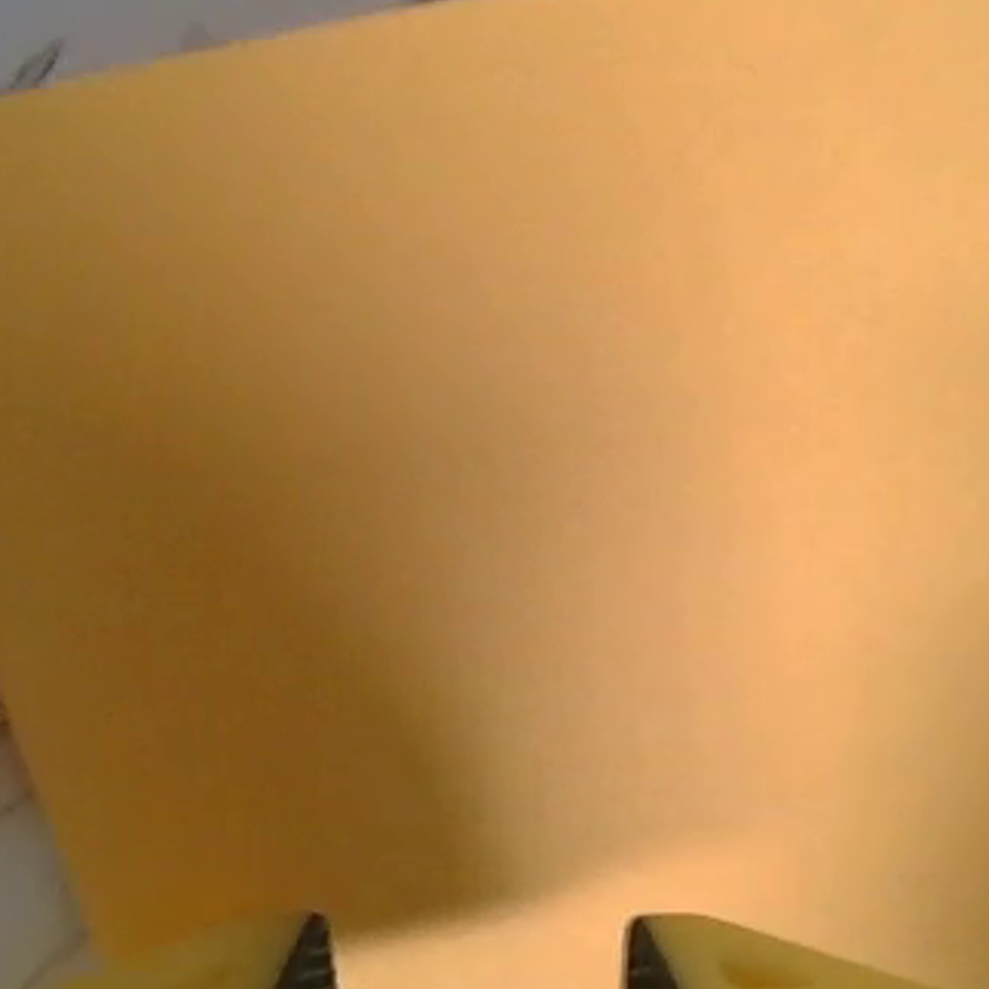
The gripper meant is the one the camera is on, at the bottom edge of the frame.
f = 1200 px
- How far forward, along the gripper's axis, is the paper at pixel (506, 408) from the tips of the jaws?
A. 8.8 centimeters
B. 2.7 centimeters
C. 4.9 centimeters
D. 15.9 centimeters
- B
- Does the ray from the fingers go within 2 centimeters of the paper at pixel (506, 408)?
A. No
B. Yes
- A
